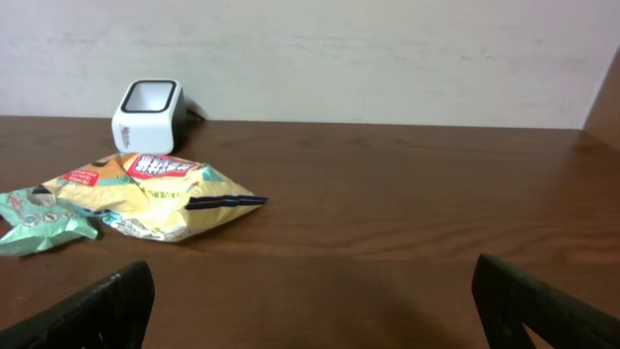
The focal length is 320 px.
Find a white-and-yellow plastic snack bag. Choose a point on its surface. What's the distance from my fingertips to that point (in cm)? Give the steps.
Where the fingertips would meet: pixel (306, 288), depth ≈ 9.5 cm
White-and-yellow plastic snack bag: pixel (160, 197), depth ≈ 32.7 cm
Forward = object depth − fingertip depth = 32.7 − 9.5 = 23.2 cm
Right of the fingertips ≈ -15.3 cm
Down from the fingertips ≈ -1.0 cm
Straight-line distance = √(forward² + right² + down²) = √(23.2² + (-15.3)² + (-1.0)²) = 27.8 cm
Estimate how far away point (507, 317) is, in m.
0.082
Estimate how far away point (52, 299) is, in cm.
27.4
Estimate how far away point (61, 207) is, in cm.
33.0
